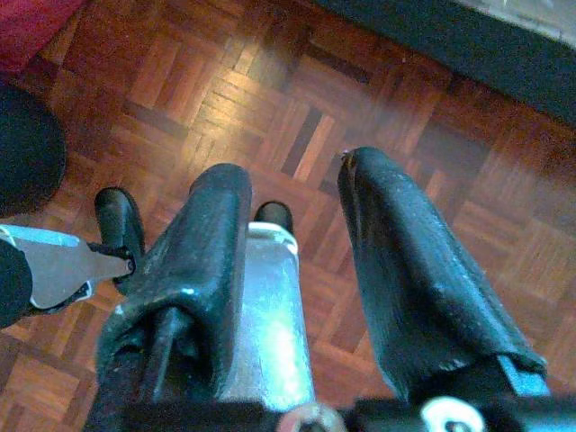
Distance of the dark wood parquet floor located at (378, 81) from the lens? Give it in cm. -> ~63.8 centimetres
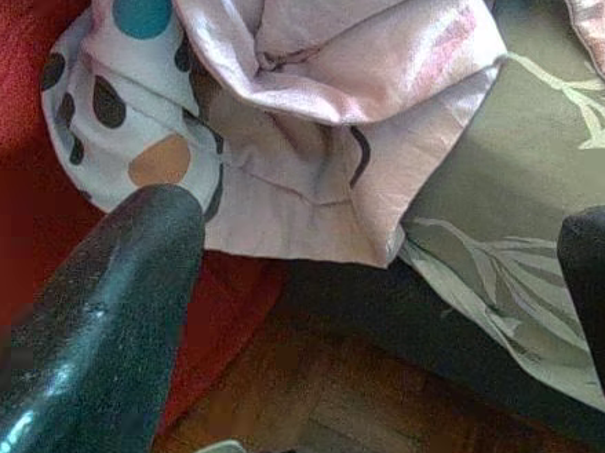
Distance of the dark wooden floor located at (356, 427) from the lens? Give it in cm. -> ~60.7 centimetres
